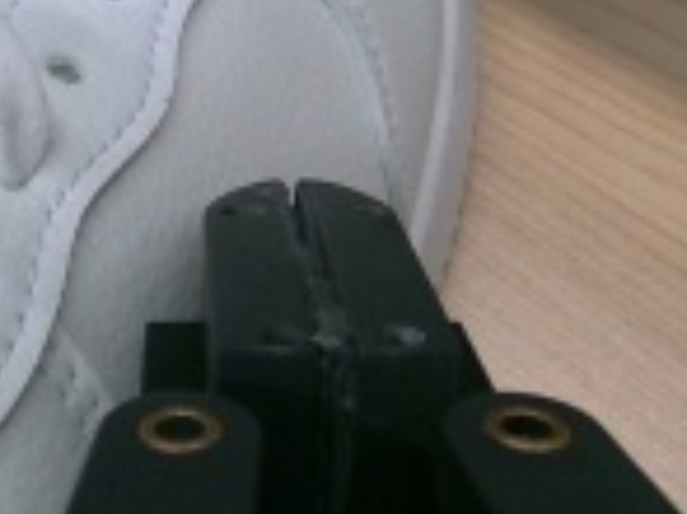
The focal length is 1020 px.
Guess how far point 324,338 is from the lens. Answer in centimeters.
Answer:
Depth: 8.1 cm.
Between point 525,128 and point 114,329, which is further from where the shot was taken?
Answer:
Point 525,128 sits farther back.
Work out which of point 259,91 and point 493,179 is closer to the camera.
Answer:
That's point 259,91.
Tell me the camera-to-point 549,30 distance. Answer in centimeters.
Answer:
That's 19.7 cm.
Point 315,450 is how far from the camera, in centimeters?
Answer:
Maybe 8.1 cm.
